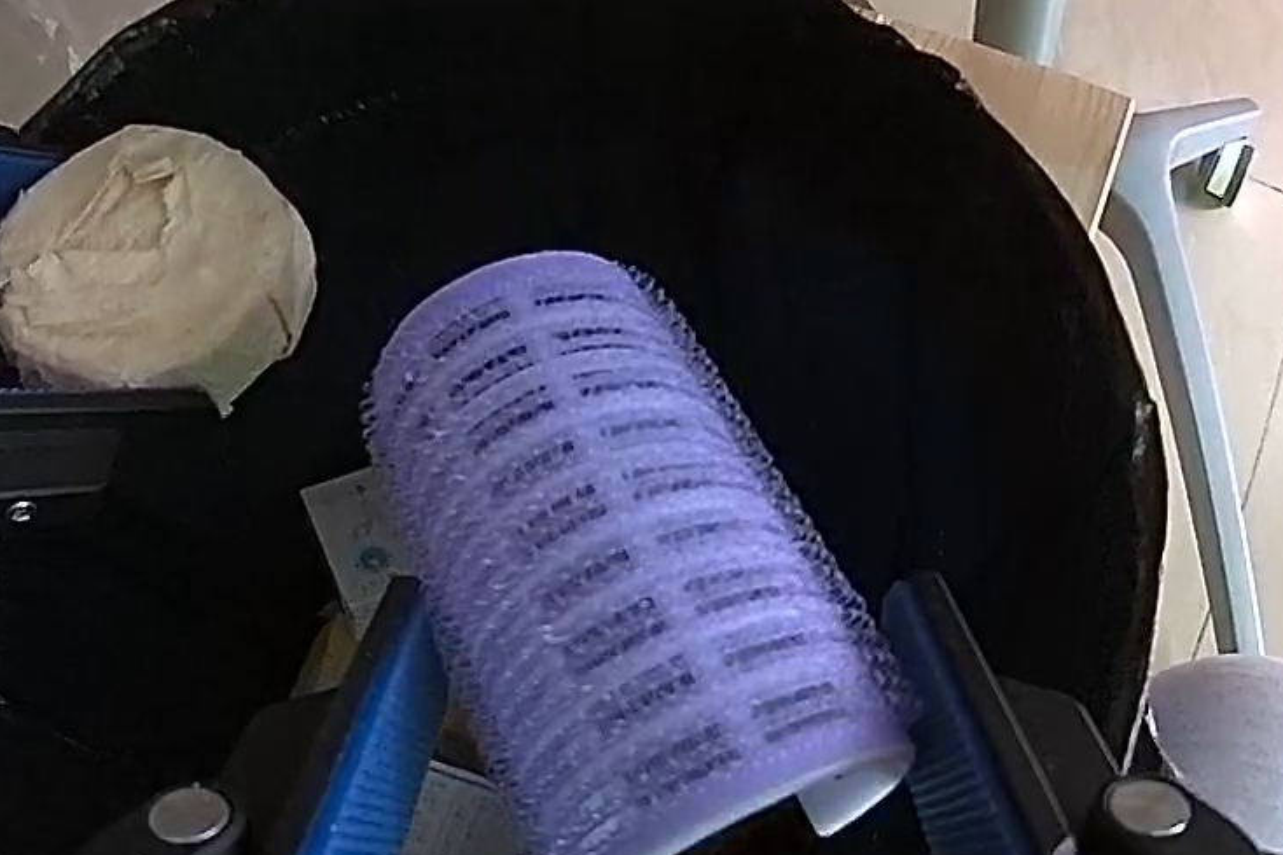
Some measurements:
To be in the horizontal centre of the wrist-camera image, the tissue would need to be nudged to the right.
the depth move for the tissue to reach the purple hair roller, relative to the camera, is closer
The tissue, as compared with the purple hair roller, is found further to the left in the image.
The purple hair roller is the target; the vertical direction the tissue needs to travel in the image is down.
